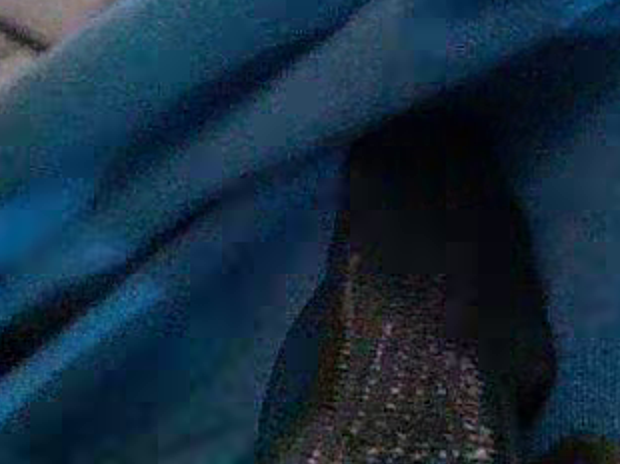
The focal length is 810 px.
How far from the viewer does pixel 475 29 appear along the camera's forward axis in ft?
0.245

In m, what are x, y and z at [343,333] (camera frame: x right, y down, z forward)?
(0.003, 0.008, 0.063)

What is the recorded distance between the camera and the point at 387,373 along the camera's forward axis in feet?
0.203

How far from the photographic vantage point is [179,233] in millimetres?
106

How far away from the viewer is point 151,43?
9.5cm

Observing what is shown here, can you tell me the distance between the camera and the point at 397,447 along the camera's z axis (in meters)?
0.063

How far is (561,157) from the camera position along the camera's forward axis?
0.249 ft

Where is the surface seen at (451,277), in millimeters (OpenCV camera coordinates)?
(12, 4, 66)

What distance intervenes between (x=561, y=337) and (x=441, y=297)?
0.013 metres

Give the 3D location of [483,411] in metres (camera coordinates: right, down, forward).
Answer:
(0.013, 0.014, 0.062)

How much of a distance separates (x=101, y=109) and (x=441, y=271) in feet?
0.179

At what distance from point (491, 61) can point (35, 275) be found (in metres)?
0.074

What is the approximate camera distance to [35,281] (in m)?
0.118

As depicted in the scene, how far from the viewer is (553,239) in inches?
2.90

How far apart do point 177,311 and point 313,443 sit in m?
0.050

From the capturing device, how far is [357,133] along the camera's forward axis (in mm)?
85

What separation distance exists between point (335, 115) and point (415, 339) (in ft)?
0.102

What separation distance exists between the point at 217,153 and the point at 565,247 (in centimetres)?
4.3
